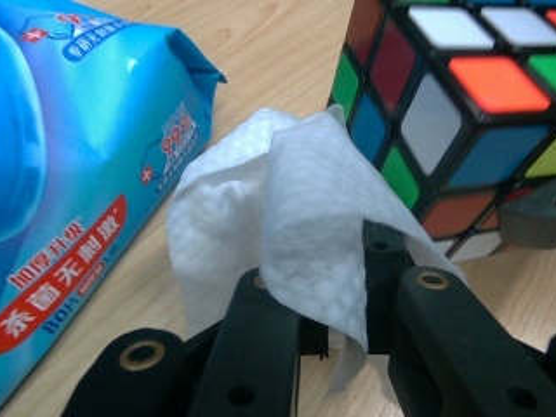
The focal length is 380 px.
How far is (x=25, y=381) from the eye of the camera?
13.5 centimetres

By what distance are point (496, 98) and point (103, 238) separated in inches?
5.00

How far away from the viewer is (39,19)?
128 mm

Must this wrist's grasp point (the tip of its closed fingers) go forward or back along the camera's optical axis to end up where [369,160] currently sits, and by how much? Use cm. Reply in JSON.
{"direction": "back", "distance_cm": 2.4}

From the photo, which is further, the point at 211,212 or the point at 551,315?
the point at 551,315

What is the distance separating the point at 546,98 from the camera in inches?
2.53

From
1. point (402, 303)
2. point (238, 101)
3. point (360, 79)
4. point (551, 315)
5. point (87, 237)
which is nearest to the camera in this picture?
point (402, 303)

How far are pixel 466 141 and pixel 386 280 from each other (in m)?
0.031

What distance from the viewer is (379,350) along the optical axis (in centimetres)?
8.0

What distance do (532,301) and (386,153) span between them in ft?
0.403

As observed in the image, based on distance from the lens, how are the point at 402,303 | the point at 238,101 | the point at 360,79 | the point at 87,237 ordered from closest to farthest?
the point at 402,303 < the point at 360,79 < the point at 87,237 < the point at 238,101

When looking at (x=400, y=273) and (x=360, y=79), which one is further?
(x=360, y=79)

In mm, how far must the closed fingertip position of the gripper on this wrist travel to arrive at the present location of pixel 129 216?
78

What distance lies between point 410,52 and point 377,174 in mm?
26

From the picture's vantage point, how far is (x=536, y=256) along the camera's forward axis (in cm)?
16.6

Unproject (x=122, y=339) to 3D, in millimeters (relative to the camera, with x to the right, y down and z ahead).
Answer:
(-25, 21, 61)

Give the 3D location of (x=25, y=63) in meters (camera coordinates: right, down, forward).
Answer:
(-0.076, -0.043, 0.115)

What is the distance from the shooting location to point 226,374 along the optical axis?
5.3 cm

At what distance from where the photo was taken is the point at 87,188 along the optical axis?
12.3 centimetres

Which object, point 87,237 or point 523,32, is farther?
point 87,237

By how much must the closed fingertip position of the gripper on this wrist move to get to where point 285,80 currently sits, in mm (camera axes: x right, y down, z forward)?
(-9, -87, 121)

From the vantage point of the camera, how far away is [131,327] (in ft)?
0.479

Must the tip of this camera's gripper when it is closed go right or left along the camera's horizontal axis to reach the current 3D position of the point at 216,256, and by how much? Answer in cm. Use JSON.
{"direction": "left", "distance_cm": 3.2}

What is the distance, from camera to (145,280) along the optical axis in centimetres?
15.7

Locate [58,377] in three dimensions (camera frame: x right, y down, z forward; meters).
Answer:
(-0.077, 0.060, 0.135)

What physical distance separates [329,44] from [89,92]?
0.182 metres

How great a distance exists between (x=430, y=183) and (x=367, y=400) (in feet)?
0.283
